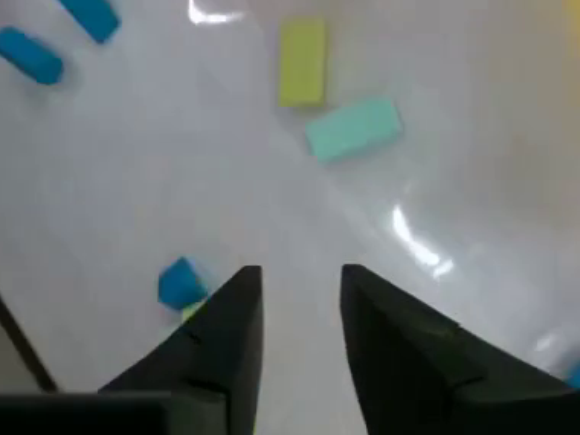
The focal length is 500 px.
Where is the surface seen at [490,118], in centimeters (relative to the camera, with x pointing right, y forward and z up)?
(12.7, 32.1, 6.3)

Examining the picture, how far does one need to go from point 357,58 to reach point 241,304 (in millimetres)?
297

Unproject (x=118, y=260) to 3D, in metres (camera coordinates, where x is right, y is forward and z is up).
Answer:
(-0.153, 0.436, -0.038)

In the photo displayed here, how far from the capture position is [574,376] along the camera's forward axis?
304mm

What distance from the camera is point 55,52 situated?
1.472 feet

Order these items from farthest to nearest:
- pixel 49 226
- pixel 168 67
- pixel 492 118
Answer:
1. pixel 49 226
2. pixel 168 67
3. pixel 492 118

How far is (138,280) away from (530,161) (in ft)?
1.042

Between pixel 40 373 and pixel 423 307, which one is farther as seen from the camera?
pixel 40 373

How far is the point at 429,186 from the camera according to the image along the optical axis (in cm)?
33.7

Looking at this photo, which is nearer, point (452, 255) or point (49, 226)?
point (452, 255)

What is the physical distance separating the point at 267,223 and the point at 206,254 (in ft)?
0.198

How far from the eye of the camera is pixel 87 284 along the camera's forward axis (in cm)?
45.2

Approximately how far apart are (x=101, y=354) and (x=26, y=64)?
268 mm

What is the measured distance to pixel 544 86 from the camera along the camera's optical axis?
0.309 m

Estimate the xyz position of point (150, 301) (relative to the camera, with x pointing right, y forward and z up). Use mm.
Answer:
(-121, 427, -73)

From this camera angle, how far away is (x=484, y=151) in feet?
1.062

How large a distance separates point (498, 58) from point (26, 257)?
44.6cm

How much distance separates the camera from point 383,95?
0.343 meters

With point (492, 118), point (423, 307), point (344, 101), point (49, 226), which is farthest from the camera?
point (49, 226)

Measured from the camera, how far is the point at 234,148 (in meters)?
0.388

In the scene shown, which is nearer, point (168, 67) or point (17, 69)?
point (168, 67)

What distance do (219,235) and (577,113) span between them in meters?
0.259

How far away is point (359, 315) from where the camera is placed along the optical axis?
0.302 feet
